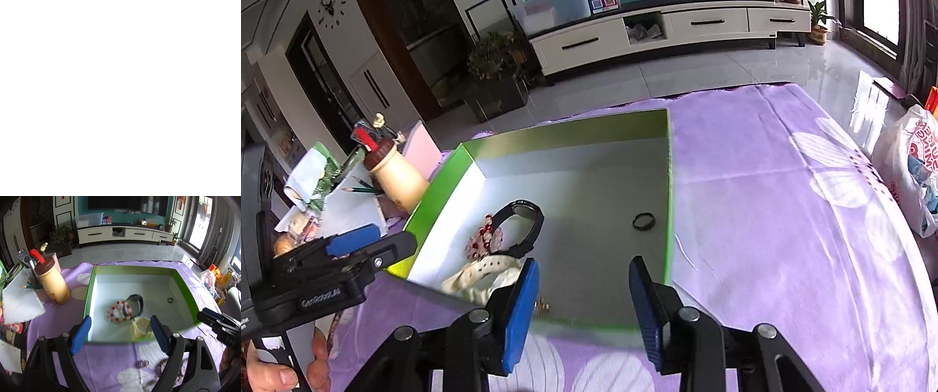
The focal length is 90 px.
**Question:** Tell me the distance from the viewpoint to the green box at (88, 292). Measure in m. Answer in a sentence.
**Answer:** Relative to the camera, the green box at (88, 292) sits at a depth of 0.197 m.

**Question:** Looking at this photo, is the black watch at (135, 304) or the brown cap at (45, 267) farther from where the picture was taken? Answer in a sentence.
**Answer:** Of the pair the black watch at (135, 304) and the brown cap at (45, 267), the one farther out is the black watch.

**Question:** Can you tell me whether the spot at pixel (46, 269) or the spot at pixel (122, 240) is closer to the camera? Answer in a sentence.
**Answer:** Of the spot at pixel (46, 269) and the spot at pixel (122, 240), the lower depth value goes to the spot at pixel (46, 269).

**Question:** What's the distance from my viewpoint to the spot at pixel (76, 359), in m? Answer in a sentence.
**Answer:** The distance from the camera to the spot at pixel (76, 359) is 0.154 m.

